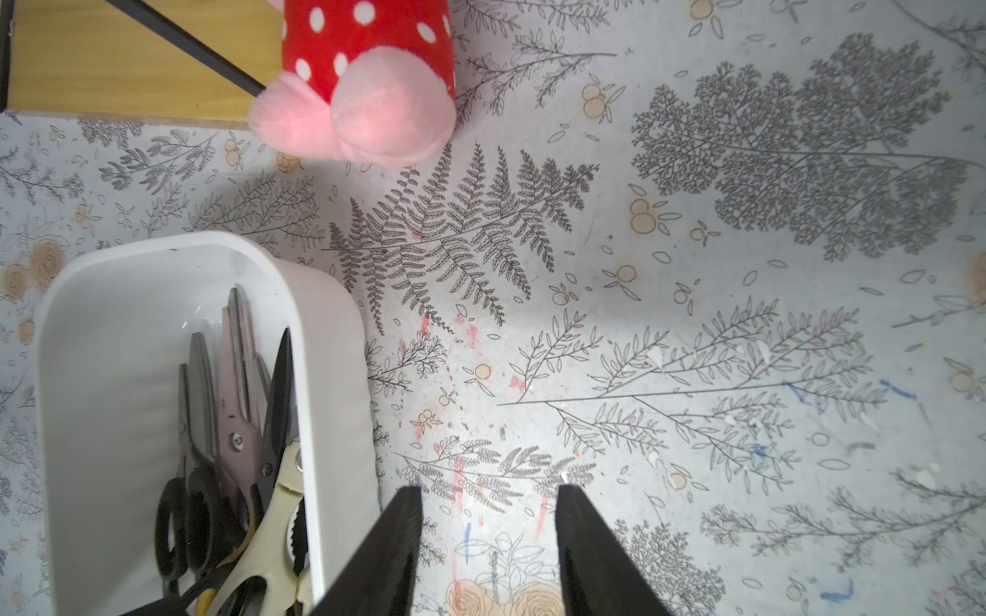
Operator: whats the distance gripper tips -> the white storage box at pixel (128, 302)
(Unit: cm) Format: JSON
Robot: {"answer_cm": 24.4}
